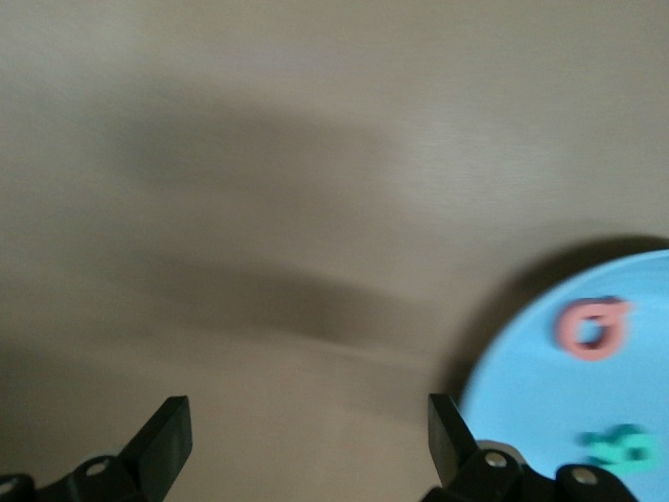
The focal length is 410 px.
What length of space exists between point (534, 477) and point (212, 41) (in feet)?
0.69

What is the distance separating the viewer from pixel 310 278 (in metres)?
0.21

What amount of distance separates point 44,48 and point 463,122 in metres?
0.20

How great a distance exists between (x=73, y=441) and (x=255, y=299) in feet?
0.47

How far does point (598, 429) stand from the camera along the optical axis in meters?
0.23

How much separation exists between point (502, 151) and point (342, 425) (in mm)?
172

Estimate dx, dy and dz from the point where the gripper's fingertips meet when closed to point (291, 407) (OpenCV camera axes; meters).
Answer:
(-0.015, 0.028, 0.066)

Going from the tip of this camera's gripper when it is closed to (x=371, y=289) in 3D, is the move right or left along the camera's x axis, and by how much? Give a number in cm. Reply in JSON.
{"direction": "right", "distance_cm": 2.9}

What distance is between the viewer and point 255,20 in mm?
185

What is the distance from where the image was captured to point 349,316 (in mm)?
217

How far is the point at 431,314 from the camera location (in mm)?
216

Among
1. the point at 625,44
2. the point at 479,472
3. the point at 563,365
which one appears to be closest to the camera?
the point at 479,472

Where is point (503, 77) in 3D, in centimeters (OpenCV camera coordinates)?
(7.8, -8.2, 18.9)

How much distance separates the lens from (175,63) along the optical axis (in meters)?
0.19

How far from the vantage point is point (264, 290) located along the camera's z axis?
21.5 centimetres

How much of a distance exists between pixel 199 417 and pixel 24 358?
10.3 cm

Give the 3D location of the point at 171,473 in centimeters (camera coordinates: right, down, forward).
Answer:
(-5.4, 7.2, 13.1)

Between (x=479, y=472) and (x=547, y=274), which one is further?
(x=547, y=274)

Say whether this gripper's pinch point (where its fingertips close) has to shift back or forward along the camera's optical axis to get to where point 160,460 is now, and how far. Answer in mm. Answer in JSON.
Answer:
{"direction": "back", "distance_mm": 41}

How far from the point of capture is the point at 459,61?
0.617 feet

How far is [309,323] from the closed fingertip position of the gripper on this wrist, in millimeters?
59

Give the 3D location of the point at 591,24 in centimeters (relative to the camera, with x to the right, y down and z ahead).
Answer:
(11.6, -10.5, 18.4)

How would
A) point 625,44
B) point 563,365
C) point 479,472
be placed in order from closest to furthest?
point 479,472 < point 625,44 < point 563,365

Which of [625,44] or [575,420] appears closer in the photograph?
[625,44]

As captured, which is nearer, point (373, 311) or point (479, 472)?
point (479, 472)

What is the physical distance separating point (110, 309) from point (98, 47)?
131mm

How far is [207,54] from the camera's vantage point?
18.9 cm
